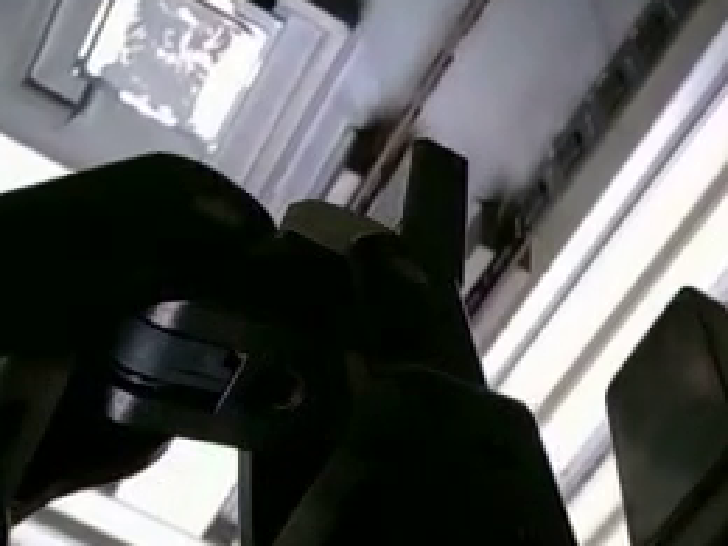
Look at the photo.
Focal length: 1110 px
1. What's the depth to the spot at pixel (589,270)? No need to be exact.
11 inches
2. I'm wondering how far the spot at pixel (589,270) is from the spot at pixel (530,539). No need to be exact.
8 inches
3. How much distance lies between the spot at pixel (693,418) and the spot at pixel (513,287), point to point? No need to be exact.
5 inches
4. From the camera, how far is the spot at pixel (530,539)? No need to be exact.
3 inches
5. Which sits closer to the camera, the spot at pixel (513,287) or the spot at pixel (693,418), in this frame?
The spot at pixel (693,418)
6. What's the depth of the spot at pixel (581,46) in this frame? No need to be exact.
10 inches
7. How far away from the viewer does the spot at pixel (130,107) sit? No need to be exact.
11 inches
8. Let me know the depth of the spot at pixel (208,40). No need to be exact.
10 inches
